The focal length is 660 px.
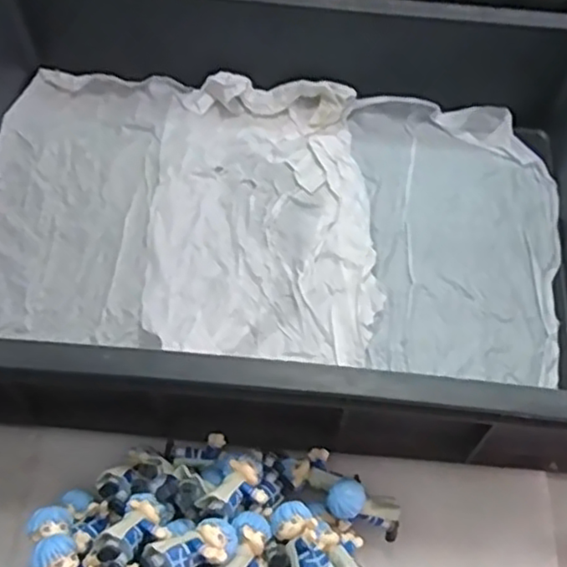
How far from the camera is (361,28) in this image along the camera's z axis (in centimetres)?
64.9

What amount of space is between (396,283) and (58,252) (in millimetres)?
312

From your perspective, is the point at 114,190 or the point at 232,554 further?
the point at 114,190

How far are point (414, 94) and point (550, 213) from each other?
0.598 feet

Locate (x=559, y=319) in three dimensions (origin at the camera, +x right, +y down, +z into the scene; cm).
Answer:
(24.5, 3.2, 58.0)

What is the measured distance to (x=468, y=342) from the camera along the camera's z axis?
1.864 ft

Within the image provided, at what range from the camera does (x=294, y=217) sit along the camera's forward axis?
64.0 cm

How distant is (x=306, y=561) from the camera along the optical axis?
41.3cm

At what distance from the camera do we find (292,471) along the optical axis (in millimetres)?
484

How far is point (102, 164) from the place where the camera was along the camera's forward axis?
0.673 meters

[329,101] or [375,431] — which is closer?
[375,431]

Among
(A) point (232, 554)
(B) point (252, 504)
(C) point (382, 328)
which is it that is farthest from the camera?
(C) point (382, 328)

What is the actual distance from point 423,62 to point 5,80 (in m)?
0.401

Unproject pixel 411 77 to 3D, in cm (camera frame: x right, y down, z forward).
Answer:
(12.8, -20.2, 68.1)

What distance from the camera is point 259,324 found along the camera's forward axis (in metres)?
0.574

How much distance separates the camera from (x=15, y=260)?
1.993 feet

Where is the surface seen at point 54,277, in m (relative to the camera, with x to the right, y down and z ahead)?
(-0.205, -0.004, 0.609)

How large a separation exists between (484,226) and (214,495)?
37.9 centimetres

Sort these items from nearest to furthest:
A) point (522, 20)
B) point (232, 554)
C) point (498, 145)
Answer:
point (232, 554)
point (522, 20)
point (498, 145)

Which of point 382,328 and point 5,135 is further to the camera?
point 5,135

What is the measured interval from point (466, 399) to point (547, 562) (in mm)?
161

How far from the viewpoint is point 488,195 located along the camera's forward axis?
665 mm

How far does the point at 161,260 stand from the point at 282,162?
0.163 m
